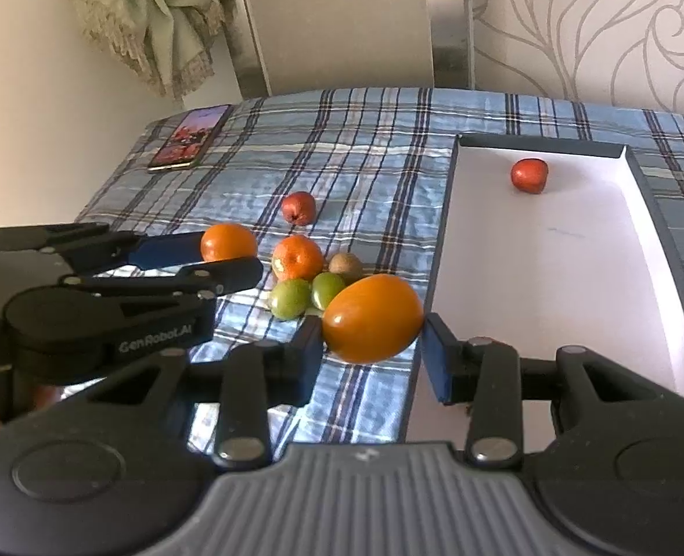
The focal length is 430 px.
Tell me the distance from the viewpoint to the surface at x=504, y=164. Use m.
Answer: 0.379
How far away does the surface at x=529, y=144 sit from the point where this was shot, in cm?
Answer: 36.6
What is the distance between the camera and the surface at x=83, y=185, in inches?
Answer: 22.6
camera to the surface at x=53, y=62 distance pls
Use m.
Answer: 0.471
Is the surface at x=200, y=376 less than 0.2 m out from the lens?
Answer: Yes.
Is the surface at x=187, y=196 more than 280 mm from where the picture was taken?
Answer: Yes.
